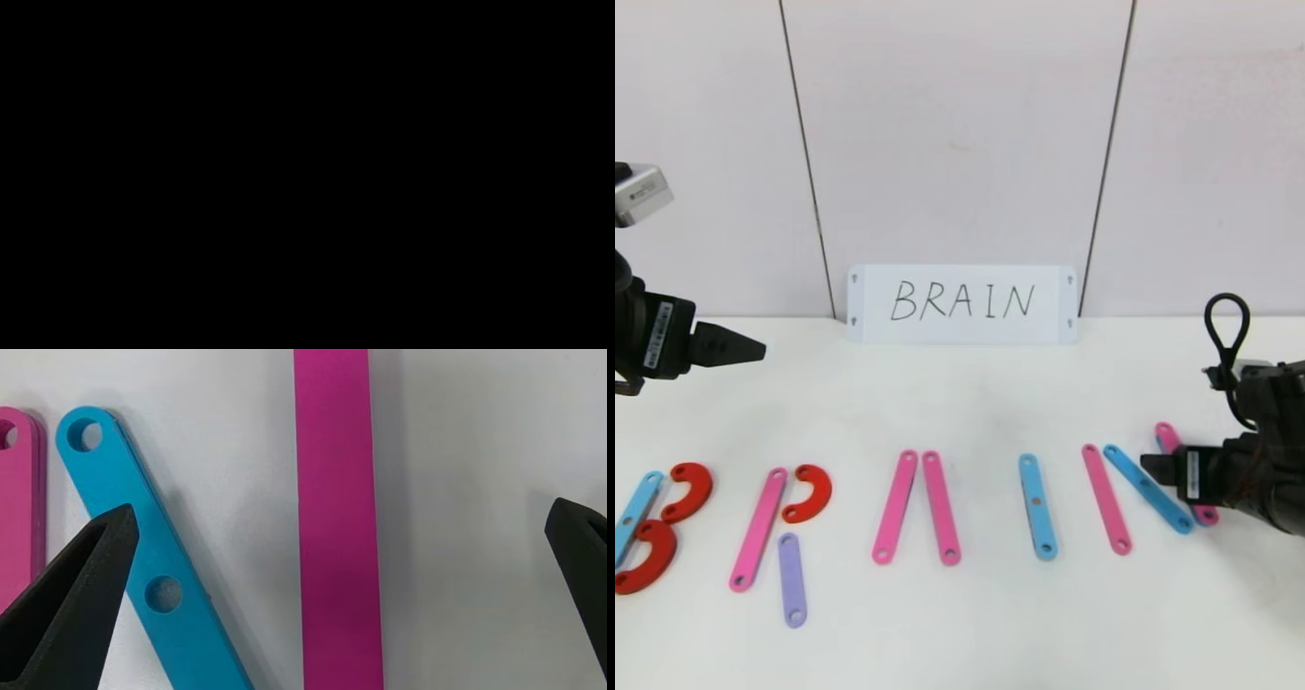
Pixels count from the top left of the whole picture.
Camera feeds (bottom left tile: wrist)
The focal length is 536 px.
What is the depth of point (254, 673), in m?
0.14
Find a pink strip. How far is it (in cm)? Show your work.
Location: (339, 568)
Endpoints: (300, 540), (377, 537)
Apparent size = √((377 − 300)² + (540 − 537)²) = 77 px
True size ≈ 2.0 cm
Depth = focal length × true size ÷ apparent size = 536 × 2.0 ÷ 77 = 13.9 cm
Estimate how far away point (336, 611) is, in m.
0.13
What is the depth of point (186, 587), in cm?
14.3
